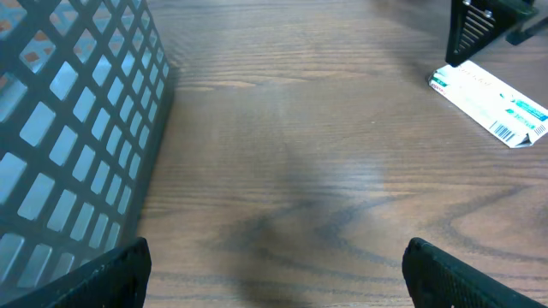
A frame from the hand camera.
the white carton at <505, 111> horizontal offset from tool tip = 0.260 metres to the right
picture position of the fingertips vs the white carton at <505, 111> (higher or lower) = lower
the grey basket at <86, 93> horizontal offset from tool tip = 0.140 metres to the left
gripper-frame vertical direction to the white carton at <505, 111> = down
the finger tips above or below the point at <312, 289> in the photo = above
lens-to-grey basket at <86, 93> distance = 0.204 metres
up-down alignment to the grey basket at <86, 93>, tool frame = 0.023 metres up
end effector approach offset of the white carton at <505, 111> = 0.233 metres
